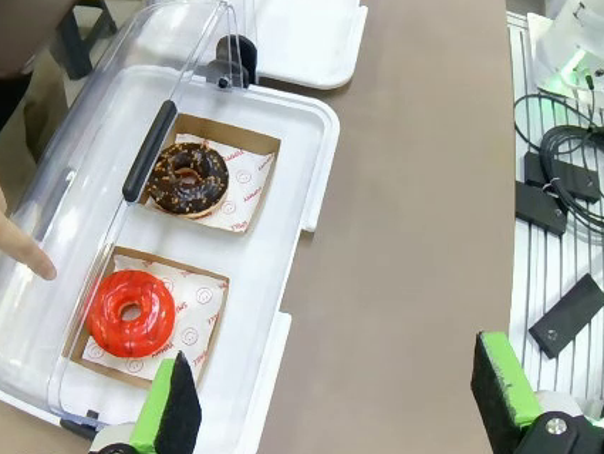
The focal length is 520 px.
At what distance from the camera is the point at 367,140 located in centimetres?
65.0

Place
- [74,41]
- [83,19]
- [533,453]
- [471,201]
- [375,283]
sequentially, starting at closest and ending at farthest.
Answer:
[533,453], [375,283], [471,201], [74,41], [83,19]

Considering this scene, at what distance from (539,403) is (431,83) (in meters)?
0.662

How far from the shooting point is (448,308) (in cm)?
56.3

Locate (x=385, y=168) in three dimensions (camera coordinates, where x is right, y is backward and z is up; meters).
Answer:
(0.105, -0.634, 0.072)

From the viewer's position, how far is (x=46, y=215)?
54.6 cm

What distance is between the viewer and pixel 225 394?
0.494 meters

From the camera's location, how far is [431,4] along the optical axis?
0.783 meters

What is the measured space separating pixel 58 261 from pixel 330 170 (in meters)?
0.329

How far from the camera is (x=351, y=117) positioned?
66.4 cm

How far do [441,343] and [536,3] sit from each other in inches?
94.04

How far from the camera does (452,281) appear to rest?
57.9 cm

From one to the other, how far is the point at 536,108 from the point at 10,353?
0.938m

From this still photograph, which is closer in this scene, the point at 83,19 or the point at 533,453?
the point at 533,453

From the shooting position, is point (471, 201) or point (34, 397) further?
point (471, 201)

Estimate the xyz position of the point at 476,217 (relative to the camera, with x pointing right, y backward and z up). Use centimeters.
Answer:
(21.7, -61.7, 1.1)

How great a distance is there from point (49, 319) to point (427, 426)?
419mm

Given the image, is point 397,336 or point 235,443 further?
point 397,336

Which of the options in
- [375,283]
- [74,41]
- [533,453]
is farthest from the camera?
[74,41]

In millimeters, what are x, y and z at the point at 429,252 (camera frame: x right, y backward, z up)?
(149, -590, -30)

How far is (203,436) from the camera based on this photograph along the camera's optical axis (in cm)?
47.4

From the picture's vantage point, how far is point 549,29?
92.7cm

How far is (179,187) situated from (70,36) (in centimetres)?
146.3
